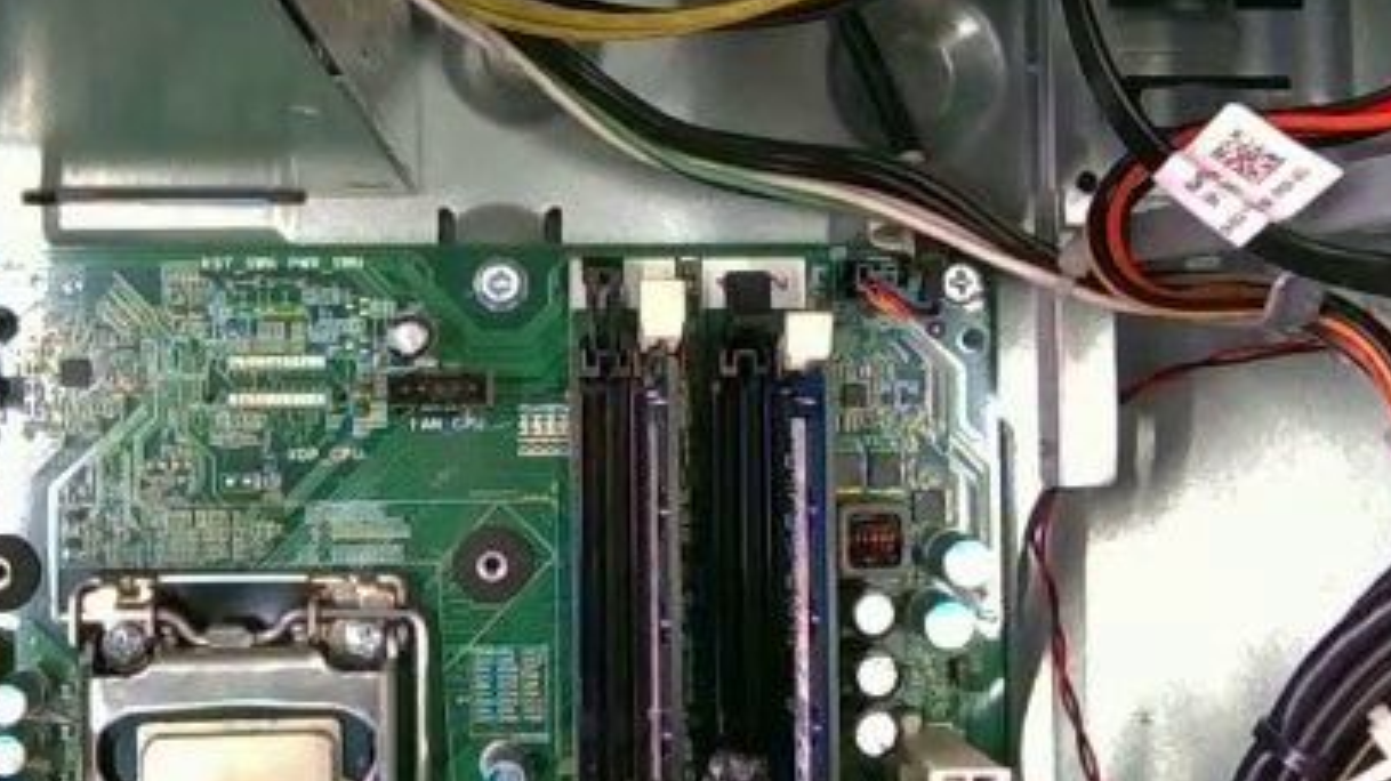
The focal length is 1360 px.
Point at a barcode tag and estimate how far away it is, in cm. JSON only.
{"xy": [1241, 176], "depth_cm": 14.4}
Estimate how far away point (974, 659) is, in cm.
20.8
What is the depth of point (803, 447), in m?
0.195
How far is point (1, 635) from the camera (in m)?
0.205
